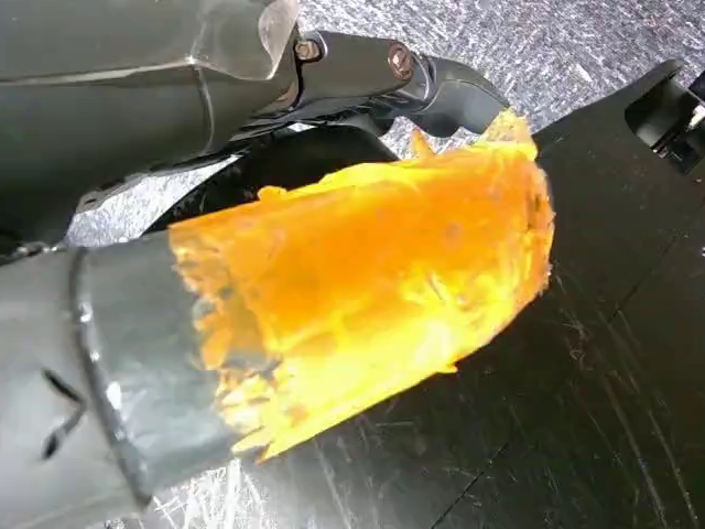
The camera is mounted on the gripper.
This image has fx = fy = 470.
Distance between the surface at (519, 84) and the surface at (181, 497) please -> 58.6 centimeters
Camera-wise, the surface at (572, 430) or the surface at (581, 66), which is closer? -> the surface at (572, 430)
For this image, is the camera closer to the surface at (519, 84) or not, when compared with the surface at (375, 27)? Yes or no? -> yes
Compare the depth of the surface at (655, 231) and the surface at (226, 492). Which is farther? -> the surface at (655, 231)
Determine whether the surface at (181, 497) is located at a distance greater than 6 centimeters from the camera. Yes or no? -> yes
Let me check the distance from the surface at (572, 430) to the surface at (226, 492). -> 6.5 centimeters
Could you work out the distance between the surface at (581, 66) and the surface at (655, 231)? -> 48.5 centimeters
